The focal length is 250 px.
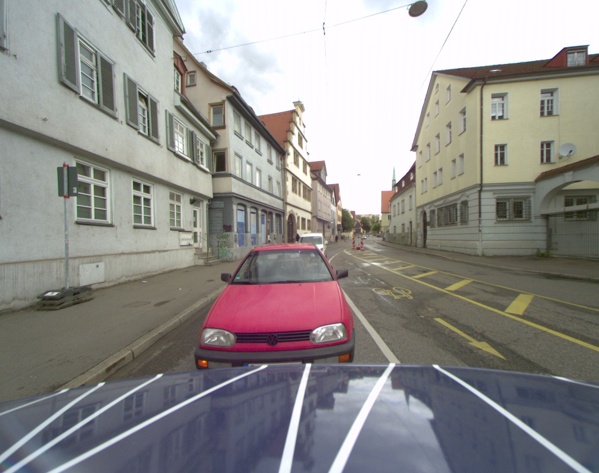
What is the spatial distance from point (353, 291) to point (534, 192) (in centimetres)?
1528

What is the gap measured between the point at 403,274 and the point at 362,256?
8.65m

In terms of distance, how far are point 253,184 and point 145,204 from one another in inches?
348

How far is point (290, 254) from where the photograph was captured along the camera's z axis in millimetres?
4101

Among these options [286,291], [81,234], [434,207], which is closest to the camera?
[286,291]

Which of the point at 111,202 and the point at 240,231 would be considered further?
the point at 240,231

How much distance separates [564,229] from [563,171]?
384cm

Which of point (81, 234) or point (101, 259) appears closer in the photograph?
point (81, 234)

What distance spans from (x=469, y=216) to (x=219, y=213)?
53.1ft

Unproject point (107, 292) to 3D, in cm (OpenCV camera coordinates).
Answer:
(-533, 157, 710)

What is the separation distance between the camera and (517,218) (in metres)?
16.1

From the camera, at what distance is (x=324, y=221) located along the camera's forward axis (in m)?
43.1

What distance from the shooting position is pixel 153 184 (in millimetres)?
9385

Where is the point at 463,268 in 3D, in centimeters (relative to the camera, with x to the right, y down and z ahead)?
(795, 156, 1170)

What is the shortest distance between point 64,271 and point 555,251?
22.5m

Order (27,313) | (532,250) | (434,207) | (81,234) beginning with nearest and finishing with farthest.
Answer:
(27,313), (81,234), (532,250), (434,207)

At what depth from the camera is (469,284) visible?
25.8ft

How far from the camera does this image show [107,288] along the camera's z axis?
7.11 meters

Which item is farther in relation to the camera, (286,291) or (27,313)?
(27,313)

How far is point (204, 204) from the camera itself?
1358 cm

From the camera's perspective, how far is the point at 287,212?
24.5m

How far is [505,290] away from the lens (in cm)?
700

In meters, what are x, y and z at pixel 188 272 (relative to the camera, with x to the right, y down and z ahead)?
(-4.80, 1.56, 10.93)
